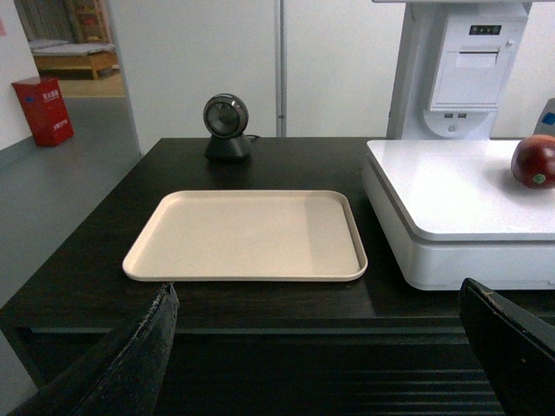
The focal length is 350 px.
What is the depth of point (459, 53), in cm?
54.9
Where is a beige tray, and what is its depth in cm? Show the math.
Pixel: (247, 237)
Opposite edges: (139, 235), (359, 235)
Span in the image = 359 - 139 = 220 px
True span ~ 30.1 cm
Distance = focal length * true span / span in the image = 350 * 30.1 / 220 = 47.9 cm
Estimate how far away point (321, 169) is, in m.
0.694
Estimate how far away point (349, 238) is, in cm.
48.6
